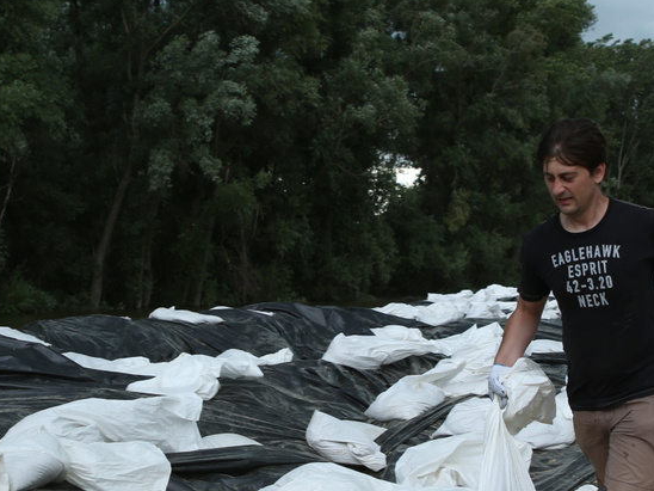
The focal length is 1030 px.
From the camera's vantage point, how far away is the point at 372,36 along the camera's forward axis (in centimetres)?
2704

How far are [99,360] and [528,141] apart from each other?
27.0 m

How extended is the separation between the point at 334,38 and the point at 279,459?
2371 cm

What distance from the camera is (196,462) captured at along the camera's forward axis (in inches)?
182

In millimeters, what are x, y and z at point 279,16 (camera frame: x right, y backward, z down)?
(-1104, -23640, -5310)

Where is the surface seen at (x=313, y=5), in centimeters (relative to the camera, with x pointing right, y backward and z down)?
(-36, -2577, -605)

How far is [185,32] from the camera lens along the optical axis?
22965mm

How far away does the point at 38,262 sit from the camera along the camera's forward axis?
73.9 feet

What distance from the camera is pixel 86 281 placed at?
75.9ft

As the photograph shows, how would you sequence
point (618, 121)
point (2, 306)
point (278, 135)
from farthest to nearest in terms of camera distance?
point (618, 121), point (278, 135), point (2, 306)

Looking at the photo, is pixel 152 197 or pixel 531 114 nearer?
pixel 152 197

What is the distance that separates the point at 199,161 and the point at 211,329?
508 inches

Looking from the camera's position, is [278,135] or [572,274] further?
[278,135]

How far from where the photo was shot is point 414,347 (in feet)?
26.8

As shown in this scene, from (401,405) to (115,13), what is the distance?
18507 mm

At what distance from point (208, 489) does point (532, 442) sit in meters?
2.07

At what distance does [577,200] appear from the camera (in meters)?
2.88

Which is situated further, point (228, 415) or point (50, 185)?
point (50, 185)

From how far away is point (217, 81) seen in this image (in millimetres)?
21928

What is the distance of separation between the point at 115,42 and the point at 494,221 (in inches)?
573

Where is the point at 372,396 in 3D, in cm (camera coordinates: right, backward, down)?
(32, -742, 108)

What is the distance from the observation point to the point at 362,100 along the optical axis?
26.5 meters

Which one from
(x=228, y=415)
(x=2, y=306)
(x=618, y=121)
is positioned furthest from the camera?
(x=618, y=121)
